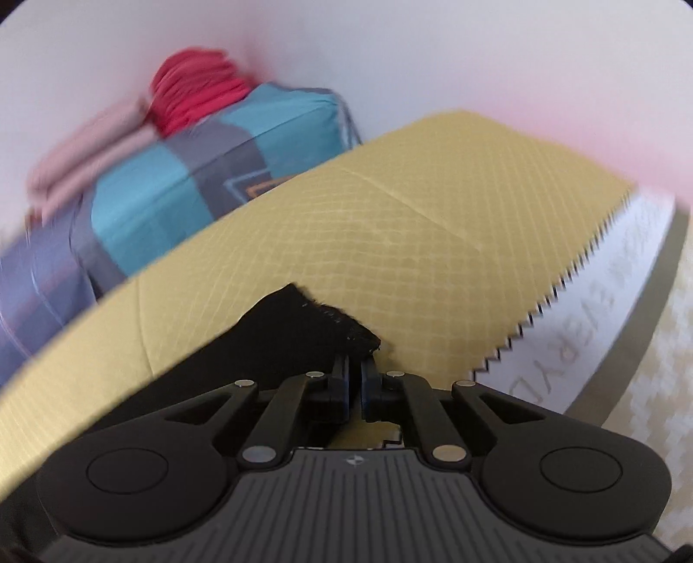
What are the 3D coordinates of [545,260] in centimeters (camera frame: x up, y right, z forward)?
(1.5, 12.4, 18.3)

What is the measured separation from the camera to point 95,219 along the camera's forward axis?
1.733 feet

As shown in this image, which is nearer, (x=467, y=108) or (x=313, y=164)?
(x=467, y=108)

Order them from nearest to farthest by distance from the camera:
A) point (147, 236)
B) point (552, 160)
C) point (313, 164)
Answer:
point (552, 160), point (147, 236), point (313, 164)

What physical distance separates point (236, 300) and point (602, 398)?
225 millimetres

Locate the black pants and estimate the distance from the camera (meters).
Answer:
[302,325], 0.175 meters

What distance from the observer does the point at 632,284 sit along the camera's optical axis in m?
0.151

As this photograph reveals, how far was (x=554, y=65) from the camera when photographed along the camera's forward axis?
28.8cm

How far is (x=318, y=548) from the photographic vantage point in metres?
0.034

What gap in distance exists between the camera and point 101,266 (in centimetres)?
54.8

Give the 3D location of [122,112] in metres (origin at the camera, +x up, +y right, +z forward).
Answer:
(0.512, -0.693, 0.680)

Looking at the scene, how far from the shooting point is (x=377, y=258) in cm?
21.2

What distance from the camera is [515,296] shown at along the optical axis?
0.170m

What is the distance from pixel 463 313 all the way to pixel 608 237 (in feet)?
0.449

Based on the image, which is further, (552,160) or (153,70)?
(153,70)

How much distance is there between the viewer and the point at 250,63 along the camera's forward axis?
3.127 feet

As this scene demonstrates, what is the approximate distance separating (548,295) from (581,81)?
33.3 cm

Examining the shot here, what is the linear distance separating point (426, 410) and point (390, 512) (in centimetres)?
3.5
